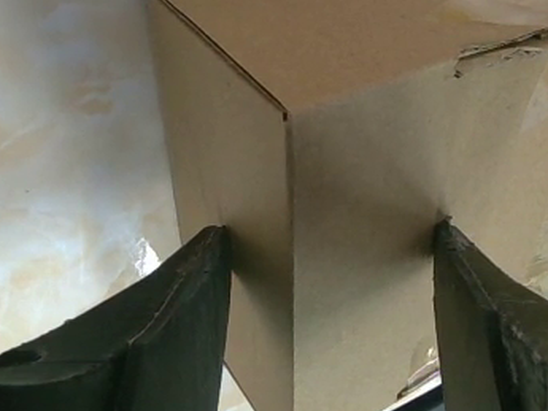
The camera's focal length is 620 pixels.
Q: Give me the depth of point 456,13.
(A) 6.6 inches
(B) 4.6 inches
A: (B)
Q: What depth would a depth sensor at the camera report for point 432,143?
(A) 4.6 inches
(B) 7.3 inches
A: (A)
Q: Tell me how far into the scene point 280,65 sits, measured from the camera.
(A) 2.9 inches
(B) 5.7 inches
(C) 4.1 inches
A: (C)
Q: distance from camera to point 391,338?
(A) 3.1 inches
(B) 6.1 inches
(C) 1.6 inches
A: (B)
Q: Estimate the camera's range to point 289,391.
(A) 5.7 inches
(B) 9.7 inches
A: (A)
